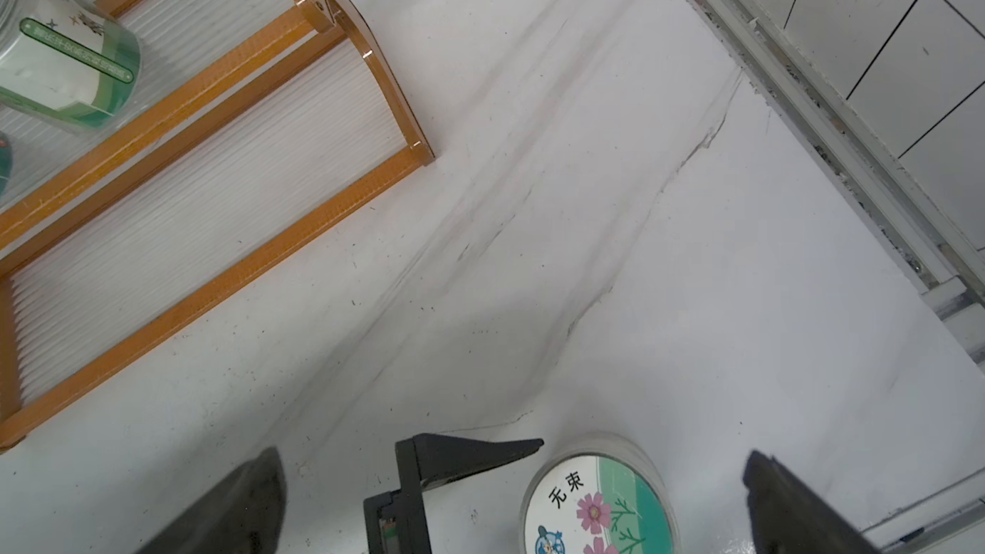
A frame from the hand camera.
Report the distance the jar at (597,534) lies ahead of the fingertips along the gripper's heading.
3.5 in.

Gripper needs to go left or right to reach the jar at (597,534)?
Right.

